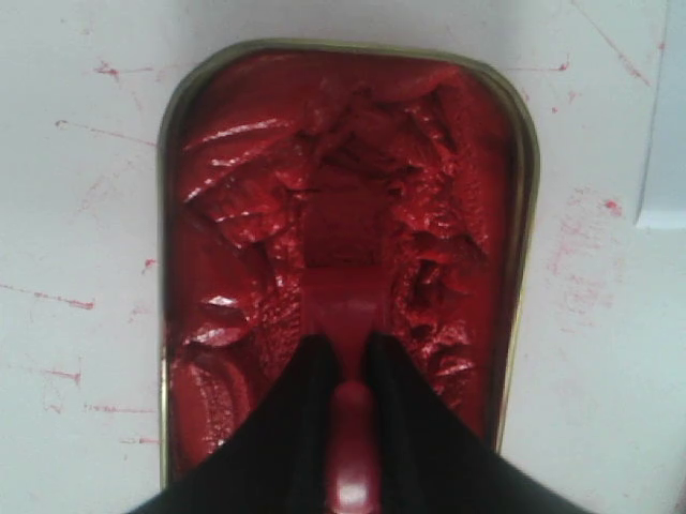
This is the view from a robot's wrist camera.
Distance, the spot at pixel x=77, y=473 to the spot at pixel x=235, y=123?
A) 39 mm
B) 68 mm
C) 201 mm
D) 117 mm
D) 117 mm
Find the distance between the spot at pixel x=438, y=419 and the camera.
A) 134 mm
B) 222 mm
C) 81 mm
C) 81 mm
Find the depth of the spot at pixel x=202, y=136.
A) 183 mm
B) 74 mm
C) 116 mm
D) 289 mm
C) 116 mm
Has the spot at pixel x=235, y=123 got more than 60 mm of space between it and the camera?
A) Yes
B) No
A) Yes
Of the spot at pixel x=625, y=148 and the spot at pixel x=283, y=489, is the latter farther from the camera?
A) No
B) Yes
A) No
In terms of depth, which comes first from the camera: the spot at pixel x=77, y=473 or the spot at pixel x=442, y=266?
A) the spot at pixel x=442, y=266
B) the spot at pixel x=77, y=473
A) the spot at pixel x=442, y=266
